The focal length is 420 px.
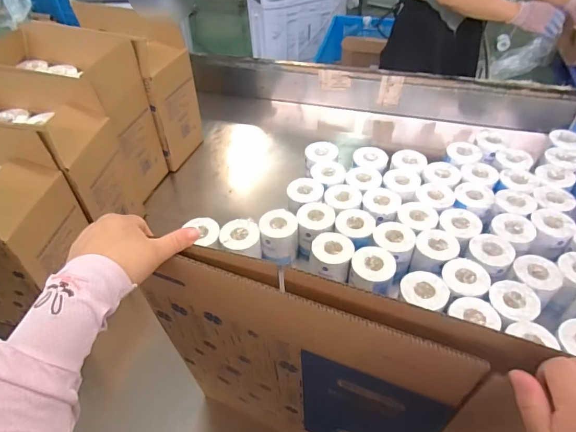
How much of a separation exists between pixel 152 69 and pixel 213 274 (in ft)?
3.040

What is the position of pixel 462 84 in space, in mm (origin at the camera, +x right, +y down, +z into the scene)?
(593, -444, 1452)

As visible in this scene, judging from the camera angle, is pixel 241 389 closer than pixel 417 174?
Yes

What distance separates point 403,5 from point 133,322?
1421mm

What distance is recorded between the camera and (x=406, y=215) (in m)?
1.058

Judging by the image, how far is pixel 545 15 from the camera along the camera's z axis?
1249 mm

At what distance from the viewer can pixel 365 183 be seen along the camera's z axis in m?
1.159

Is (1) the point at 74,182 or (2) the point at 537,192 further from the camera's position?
(2) the point at 537,192

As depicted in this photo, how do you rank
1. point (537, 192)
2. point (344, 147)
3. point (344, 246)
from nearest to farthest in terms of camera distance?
1. point (344, 246)
2. point (537, 192)
3. point (344, 147)

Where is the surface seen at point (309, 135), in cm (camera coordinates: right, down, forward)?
(8.9, -33.5, 176.5)

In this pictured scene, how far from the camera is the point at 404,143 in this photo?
1.662 metres

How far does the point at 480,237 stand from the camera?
995 millimetres

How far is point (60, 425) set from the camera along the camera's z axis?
312mm

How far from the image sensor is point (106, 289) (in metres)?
0.354

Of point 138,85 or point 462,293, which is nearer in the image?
point 462,293

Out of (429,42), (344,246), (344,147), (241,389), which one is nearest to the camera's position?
(241,389)

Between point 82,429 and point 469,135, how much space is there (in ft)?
5.052

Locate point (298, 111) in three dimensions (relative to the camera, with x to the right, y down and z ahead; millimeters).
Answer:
(42, -425, 1725)

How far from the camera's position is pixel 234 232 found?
1026 millimetres

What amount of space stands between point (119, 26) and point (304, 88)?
26.81 inches

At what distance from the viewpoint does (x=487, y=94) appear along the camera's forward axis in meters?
1.473

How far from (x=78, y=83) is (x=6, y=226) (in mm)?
403

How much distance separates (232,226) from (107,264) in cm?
67.8
